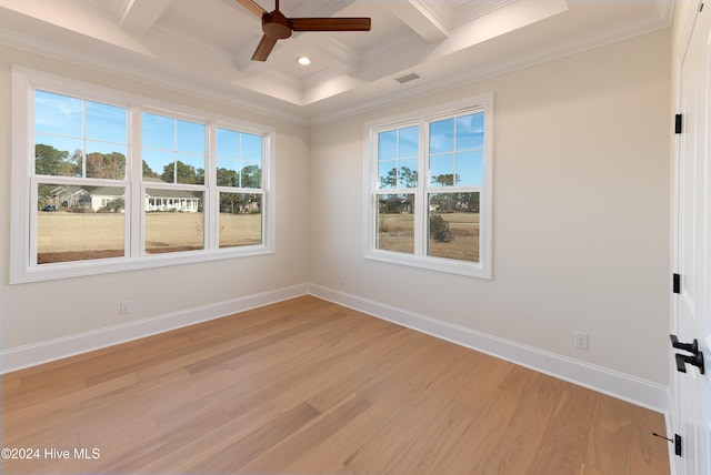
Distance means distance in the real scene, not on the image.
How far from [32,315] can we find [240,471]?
244 centimetres

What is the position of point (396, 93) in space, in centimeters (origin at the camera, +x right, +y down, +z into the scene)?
(47, -167, 360)

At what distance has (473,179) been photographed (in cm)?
315

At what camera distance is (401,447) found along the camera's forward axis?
5.92 feet

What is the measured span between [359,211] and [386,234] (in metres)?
0.50

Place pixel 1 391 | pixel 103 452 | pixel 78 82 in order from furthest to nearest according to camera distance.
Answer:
pixel 78 82 > pixel 1 391 > pixel 103 452

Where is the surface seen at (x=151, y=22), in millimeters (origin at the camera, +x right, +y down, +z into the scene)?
(-1681, -1773, 2557)

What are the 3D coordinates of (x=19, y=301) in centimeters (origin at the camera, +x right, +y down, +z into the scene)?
(-280, 53, 259)

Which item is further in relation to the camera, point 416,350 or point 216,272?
point 216,272

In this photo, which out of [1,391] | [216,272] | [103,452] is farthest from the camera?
[216,272]

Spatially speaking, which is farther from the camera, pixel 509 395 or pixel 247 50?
pixel 247 50

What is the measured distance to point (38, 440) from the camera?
1809 millimetres

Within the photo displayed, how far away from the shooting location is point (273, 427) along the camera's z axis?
1956 mm

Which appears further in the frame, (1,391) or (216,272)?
(216,272)

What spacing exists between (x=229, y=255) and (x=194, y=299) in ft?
2.11

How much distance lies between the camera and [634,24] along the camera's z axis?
2.18 meters

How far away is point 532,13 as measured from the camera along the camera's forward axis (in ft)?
7.36

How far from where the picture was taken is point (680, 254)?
64.2 inches

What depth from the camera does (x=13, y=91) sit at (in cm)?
249

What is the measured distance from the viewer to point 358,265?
166 inches

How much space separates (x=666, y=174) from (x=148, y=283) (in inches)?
180

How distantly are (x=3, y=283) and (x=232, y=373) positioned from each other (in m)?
1.99

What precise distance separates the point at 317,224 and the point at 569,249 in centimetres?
327
